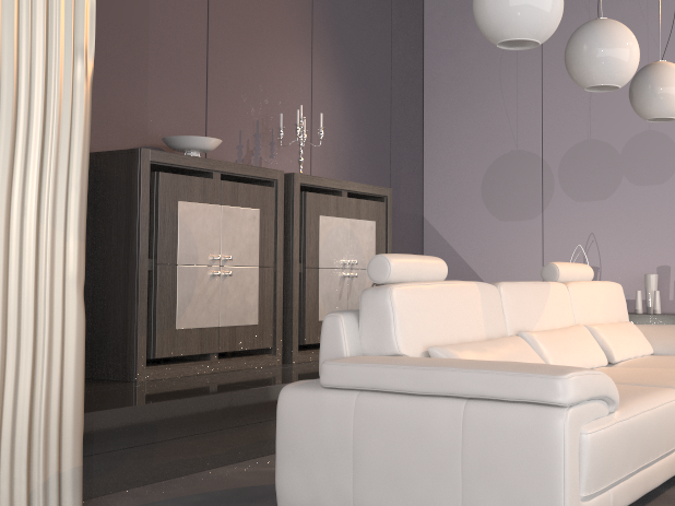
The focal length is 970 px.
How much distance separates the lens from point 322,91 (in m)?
6.43

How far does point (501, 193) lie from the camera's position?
7140mm

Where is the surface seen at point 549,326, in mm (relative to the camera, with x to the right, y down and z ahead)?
(888, 306, 4000)

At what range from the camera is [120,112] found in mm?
4965

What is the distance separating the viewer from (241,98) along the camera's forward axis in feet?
18.8

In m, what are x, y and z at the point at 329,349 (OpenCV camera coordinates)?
(-0.02, 0.30, 3.06)

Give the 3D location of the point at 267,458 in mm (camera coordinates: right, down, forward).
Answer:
(-300, 883, 4234)

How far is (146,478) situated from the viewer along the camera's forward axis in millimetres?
3716

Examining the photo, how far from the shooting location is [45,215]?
3160 mm

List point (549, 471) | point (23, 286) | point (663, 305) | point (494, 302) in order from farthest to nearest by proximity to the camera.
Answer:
point (663, 305), point (494, 302), point (23, 286), point (549, 471)

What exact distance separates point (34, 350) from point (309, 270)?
2598 millimetres

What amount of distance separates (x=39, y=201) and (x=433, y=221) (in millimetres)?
4637

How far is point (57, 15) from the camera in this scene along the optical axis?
10.5ft

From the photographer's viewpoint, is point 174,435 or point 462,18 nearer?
point 174,435

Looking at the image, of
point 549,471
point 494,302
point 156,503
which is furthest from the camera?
point 494,302

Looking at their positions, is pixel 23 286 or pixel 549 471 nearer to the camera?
pixel 549 471

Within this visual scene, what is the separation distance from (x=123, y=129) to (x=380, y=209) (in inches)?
74.0

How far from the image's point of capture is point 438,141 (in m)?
7.46

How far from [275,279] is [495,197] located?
2.43 m

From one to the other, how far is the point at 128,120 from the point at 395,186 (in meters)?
2.66

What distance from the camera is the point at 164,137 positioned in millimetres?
5216

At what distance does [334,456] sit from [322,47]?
4.11 m

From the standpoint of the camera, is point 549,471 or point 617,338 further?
point 617,338
